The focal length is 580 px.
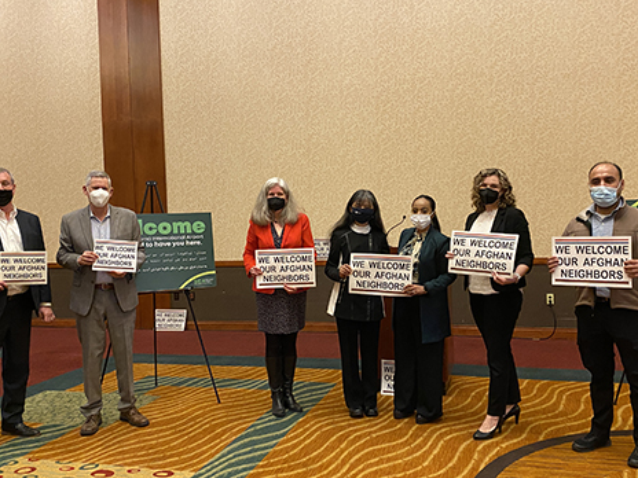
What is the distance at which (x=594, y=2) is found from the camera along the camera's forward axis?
603 cm

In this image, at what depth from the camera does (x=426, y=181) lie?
6.65 m

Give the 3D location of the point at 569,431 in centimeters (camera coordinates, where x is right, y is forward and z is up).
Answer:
(153, 353, -118)

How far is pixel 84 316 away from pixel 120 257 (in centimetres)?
47

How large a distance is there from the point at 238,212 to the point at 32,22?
157 inches

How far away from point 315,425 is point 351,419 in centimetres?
26

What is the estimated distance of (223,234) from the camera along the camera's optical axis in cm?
737

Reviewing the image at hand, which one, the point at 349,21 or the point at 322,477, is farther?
the point at 349,21

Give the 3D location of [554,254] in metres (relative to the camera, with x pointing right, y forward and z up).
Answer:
(1.31, 3.20, -0.09)

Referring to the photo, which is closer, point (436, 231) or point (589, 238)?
point (589, 238)

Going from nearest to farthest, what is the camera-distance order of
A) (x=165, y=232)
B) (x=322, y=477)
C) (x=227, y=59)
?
(x=322, y=477) < (x=165, y=232) < (x=227, y=59)

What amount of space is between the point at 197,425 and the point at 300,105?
431cm

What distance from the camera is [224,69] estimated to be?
7270 mm

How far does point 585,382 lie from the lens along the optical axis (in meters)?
4.58

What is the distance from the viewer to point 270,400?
442 centimetres

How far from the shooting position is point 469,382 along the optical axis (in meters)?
4.74

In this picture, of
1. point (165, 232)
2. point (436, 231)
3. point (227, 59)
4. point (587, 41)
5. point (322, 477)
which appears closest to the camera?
point (322, 477)

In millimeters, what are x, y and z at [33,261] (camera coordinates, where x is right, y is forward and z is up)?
(-1774, 3610, -140)

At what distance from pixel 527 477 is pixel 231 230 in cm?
511

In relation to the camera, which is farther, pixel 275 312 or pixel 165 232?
pixel 165 232

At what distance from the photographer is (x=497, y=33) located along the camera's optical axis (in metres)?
6.35

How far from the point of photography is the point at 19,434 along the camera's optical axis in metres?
3.80

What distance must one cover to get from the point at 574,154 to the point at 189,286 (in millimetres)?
4254
